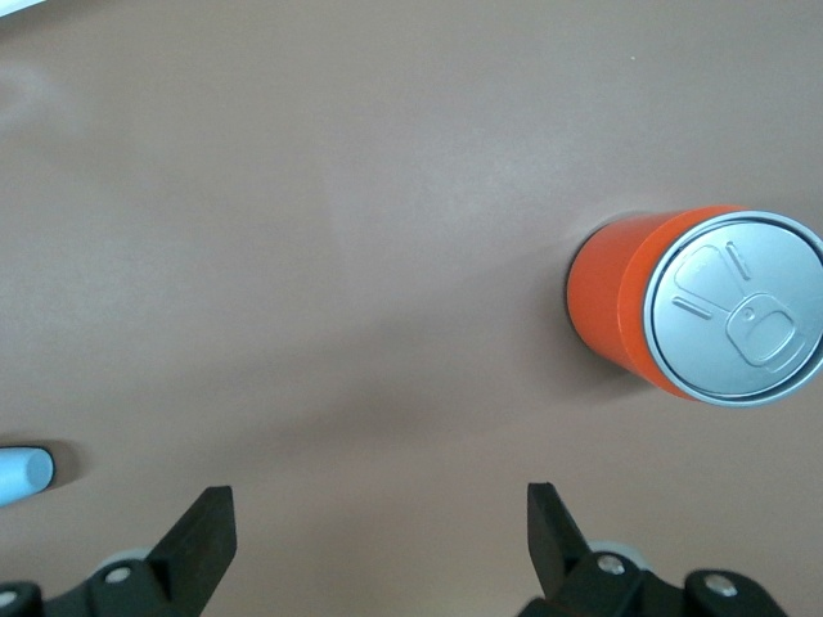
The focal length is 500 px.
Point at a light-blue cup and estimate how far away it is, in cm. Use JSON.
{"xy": [23, 476], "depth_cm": 60.3}
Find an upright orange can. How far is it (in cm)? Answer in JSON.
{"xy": [701, 309], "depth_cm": 41.3}
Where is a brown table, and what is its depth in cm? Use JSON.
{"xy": [322, 230], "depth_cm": 60.6}
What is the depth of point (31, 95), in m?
0.590
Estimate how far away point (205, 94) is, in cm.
58.6
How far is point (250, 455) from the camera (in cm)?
65.0
